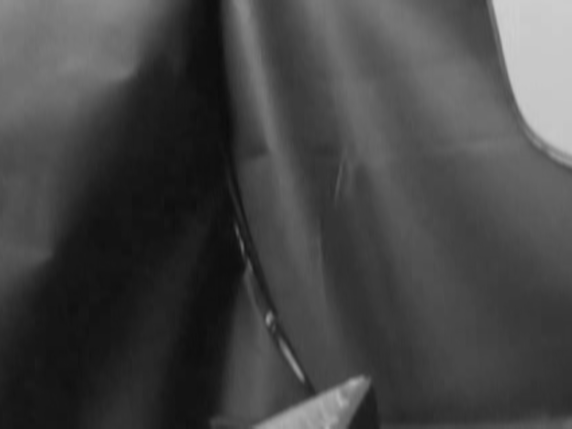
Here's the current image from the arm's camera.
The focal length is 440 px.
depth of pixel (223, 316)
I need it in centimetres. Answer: 40.9 centimeters
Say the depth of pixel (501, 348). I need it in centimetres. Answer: 38.3 centimeters
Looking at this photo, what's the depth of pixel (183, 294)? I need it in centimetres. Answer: 38.1 centimeters
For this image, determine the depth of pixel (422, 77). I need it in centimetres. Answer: 37.4 centimeters
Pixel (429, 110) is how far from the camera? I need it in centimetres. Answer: 37.8 centimeters
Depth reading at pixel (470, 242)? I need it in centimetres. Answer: 38.0 centimeters
